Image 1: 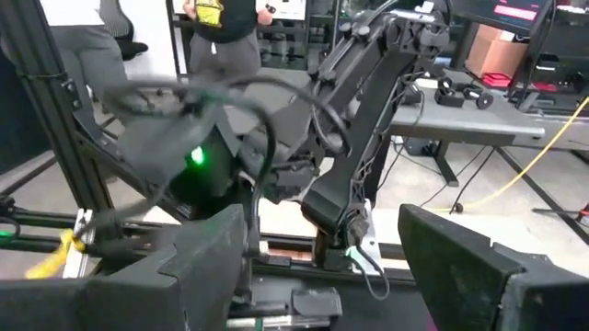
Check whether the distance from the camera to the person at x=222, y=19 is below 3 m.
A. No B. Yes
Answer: B.
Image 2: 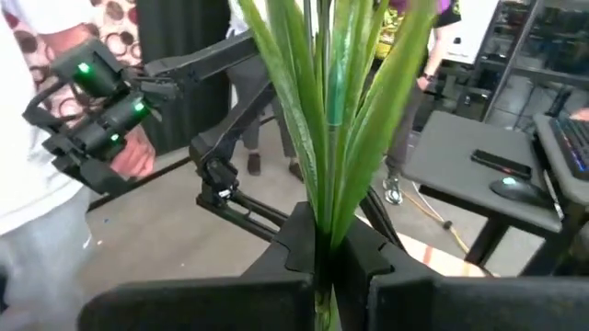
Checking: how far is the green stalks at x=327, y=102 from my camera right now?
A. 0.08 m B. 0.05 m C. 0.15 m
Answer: A.
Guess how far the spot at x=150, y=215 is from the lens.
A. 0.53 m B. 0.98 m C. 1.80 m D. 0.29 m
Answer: C.
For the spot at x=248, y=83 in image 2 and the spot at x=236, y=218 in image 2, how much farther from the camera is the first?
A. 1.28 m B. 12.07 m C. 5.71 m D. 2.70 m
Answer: A.
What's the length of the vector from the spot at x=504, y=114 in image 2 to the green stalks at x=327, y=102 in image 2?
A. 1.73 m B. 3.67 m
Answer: B.
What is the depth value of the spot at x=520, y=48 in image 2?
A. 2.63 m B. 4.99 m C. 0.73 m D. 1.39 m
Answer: A.
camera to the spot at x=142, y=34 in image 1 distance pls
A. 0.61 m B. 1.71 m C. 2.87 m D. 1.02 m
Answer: C.
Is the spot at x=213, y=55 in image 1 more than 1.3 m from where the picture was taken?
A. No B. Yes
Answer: B.
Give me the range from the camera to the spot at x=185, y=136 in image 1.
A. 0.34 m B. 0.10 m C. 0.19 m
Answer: C.
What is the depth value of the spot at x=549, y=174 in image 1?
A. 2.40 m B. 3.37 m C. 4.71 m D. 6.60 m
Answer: A.
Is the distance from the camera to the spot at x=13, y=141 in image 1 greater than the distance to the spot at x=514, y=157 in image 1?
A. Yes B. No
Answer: B.
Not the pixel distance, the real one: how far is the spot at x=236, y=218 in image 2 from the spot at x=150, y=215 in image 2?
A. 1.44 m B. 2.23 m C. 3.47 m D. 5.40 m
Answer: A.
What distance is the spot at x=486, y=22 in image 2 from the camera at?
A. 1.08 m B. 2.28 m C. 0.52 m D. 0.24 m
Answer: B.
